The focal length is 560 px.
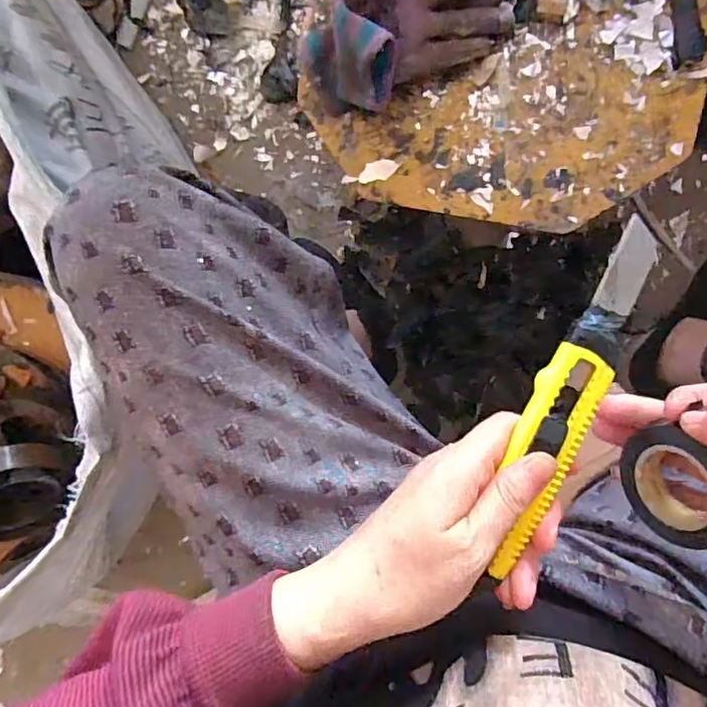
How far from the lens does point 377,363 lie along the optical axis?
78.0 cm

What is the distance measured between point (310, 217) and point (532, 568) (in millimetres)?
652

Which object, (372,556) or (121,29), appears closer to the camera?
(372,556)

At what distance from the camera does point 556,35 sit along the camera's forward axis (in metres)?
0.471

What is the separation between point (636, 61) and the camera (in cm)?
45.4

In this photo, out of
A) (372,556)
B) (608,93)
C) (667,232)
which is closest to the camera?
(372,556)

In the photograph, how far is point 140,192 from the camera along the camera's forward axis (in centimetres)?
37.1

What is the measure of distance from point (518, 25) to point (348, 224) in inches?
15.01

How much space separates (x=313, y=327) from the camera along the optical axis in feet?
1.511

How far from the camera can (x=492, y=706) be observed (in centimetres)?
23.2

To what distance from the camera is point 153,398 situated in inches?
14.60

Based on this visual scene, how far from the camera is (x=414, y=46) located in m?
0.472

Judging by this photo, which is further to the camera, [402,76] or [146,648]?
[402,76]

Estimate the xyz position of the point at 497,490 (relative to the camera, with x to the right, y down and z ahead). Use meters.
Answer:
(0.064, 0.061, 0.248)

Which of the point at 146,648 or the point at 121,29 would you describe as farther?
the point at 121,29

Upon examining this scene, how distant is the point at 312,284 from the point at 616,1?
362 millimetres

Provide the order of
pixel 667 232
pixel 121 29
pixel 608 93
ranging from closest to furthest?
pixel 608 93 → pixel 667 232 → pixel 121 29

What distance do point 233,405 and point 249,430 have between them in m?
0.020

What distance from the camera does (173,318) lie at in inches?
14.37

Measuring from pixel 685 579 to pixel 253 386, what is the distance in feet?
0.988

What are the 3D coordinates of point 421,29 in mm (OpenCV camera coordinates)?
(59, -279, 466)

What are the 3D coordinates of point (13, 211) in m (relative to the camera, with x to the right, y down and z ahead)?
(-0.321, -0.136, 0.554)

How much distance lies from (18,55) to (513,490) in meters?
0.708
